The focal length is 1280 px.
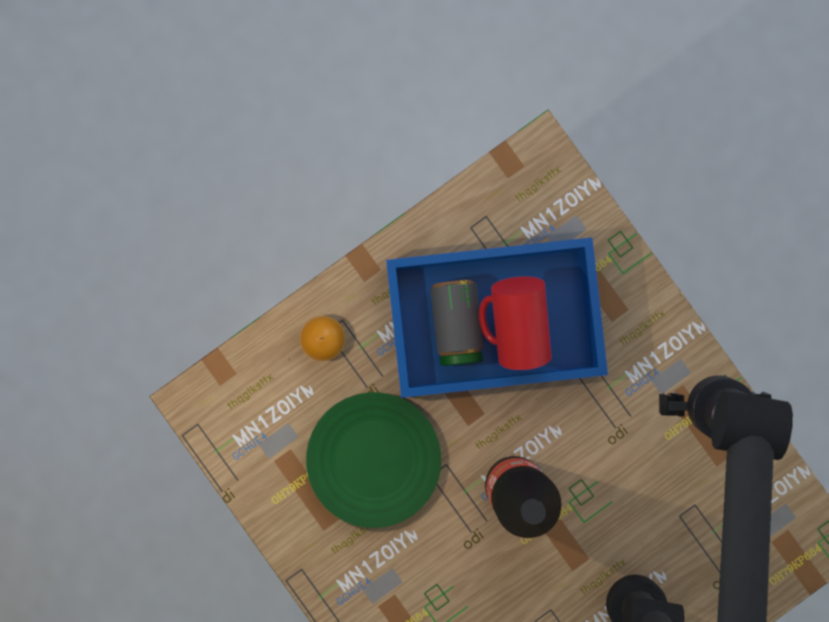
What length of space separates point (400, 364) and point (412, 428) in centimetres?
11.8

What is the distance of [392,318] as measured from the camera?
1847mm

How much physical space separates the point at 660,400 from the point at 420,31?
4.364ft

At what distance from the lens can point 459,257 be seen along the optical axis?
1.850m

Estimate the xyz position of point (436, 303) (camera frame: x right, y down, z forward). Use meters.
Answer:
(0.032, -0.011, 1.865)

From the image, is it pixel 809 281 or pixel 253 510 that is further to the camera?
pixel 809 281

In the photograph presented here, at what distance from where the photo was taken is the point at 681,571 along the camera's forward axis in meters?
1.913

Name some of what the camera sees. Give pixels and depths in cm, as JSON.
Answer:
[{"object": "jar", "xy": [457, 322], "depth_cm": 185.0}, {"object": "bottle", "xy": [522, 497], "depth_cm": 163.7}]

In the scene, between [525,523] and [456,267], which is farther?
[456,267]

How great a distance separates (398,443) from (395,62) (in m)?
1.083

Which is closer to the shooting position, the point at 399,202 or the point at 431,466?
the point at 431,466

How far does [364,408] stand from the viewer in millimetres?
1907

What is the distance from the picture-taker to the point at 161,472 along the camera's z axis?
106.09 inches

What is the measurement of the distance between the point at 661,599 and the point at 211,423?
2.344ft

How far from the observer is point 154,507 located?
269.3 cm

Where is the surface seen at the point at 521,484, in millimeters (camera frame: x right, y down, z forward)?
(138, 224, 1661)

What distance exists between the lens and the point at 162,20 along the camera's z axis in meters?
2.720

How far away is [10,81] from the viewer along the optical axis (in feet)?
8.911
